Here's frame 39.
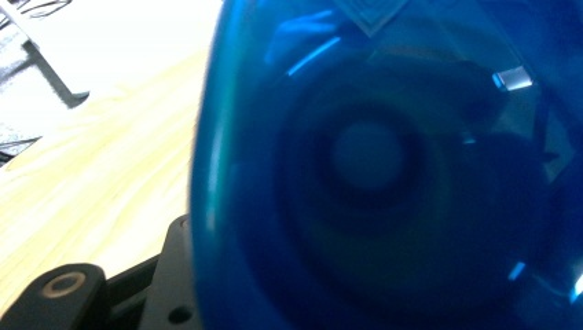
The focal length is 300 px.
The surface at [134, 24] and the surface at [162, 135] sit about 129.9cm from each other.
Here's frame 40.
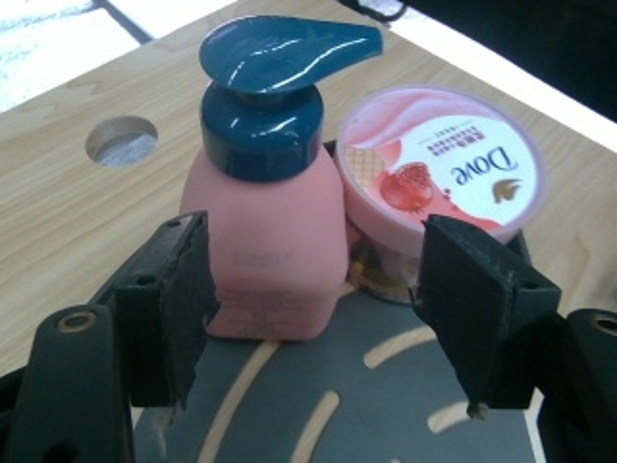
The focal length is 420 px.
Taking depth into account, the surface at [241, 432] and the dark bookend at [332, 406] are 4.5cm apart.
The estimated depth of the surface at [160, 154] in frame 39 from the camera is 26.8cm.
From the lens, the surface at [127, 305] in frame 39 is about 6.1cm away.
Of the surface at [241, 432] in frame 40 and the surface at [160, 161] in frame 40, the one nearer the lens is the surface at [241, 432] in frame 40.
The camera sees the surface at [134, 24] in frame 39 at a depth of 128.8cm.
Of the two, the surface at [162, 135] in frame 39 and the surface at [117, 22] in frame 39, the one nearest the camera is the surface at [162, 135] in frame 39.
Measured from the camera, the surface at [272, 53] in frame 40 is 11.4cm away.
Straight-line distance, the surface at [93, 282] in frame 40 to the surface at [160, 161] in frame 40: 9.5cm.
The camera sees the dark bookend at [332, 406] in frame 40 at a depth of 20.2cm.
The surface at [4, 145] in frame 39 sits 107.4cm from the camera.
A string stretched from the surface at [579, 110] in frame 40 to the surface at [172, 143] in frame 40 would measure 108.8cm.
